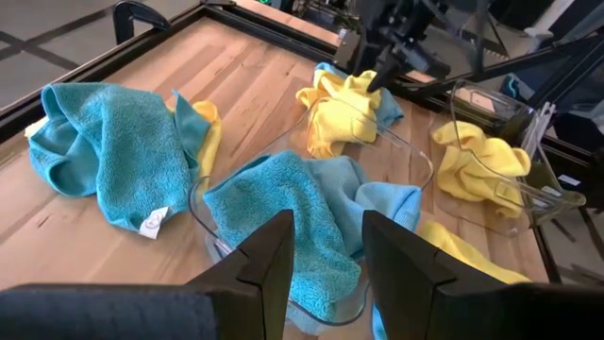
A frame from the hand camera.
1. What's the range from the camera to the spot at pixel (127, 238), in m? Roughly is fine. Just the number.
0.31
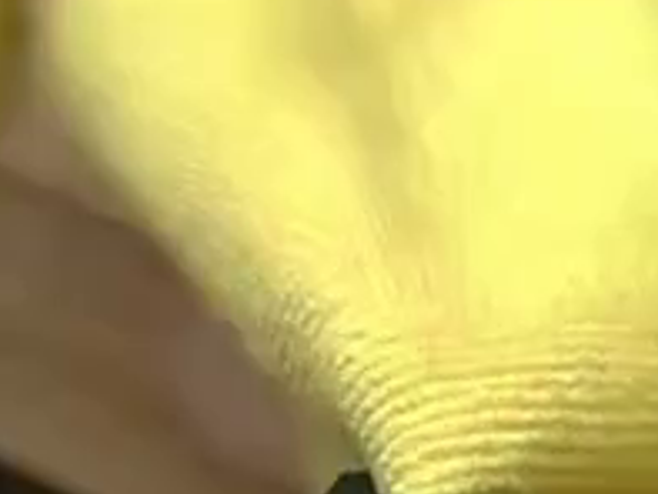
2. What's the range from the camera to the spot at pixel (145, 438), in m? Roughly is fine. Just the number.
0.35
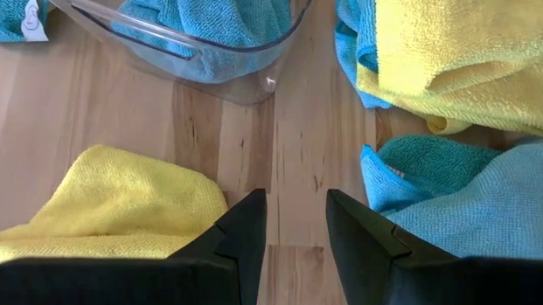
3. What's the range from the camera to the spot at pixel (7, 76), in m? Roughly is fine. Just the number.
0.24
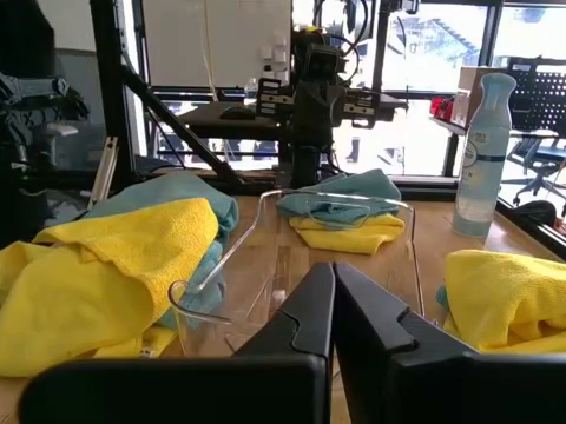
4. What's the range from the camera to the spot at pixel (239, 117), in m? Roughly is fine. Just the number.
1.35
